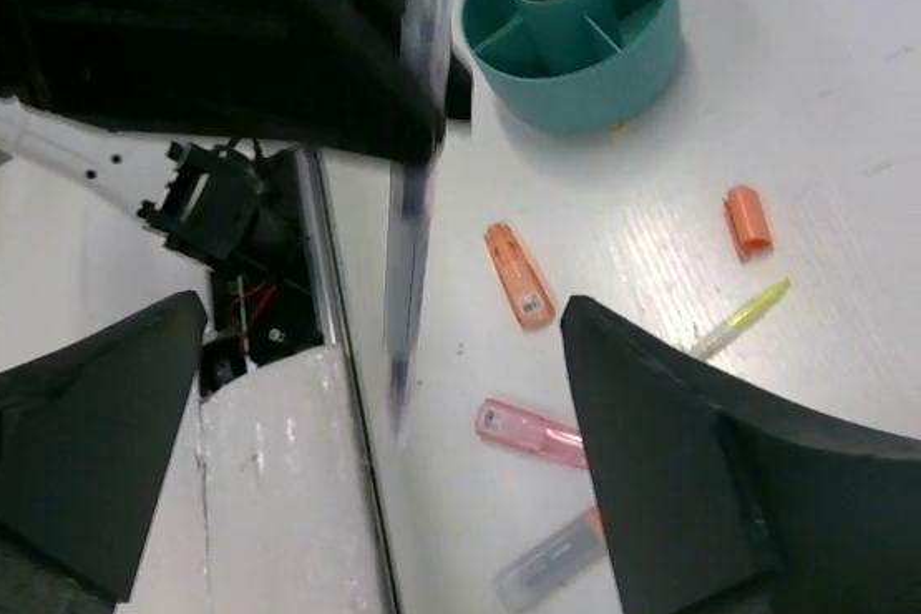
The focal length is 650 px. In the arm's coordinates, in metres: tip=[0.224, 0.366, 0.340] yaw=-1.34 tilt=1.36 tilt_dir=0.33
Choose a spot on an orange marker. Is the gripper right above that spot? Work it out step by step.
Orange marker: at (531, 304)
Going straight down, the gripper lands at: (606, 467)
Error right in the image ≈ -0.035 m
Error up in the image ≈ 0.109 m
Image right, in the arm's axes = (cos(yaw), sin(yaw)) = (cos(-1.34), sin(-1.34)) = (0.229, -0.973)
Image up, in the arm's axes = (-sin(yaw), cos(yaw)) = (0.973, 0.229)
Move = error right * image right + error up * image up = -0.035 * (0.229, -0.973) + 0.109 * (0.973, 0.229) = (0.098, 0.059) m
Target = tip + move = (0.224, 0.366) + (0.098, 0.059) = (0.322, 0.425) m
Length of the move = sqrt(0.098^2 + 0.059^2) = 0.114 m
Lined up (within 0.02 m)? 0.114 >= 0.02, so no
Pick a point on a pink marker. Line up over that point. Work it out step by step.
Pink marker: at (501, 422)
Going straight down, the gripper lands at: (606, 467)
Error right in the image ≈ -0.063 m
Error up in the image ≈ 0.030 m
Image right, in the arm's axes = (cos(yaw), sin(yaw)) = (cos(-1.34), sin(-1.34)) = (0.229, -0.973)
Image up, in the arm's axes = (-sin(yaw), cos(yaw)) = (0.973, 0.229)
Move = error right * image right + error up * image up = -0.063 * (0.229, -0.973) + 0.030 * (0.973, 0.229) = (0.015, 0.068) m
Target = tip + move = (0.224, 0.366) + (0.015, 0.068) = (0.239, 0.434) m
Length of the move = sqrt(0.015^2 + 0.068^2) = 0.070 m
Already lined up (within 0.02 m)? 0.070 >= 0.02, so no
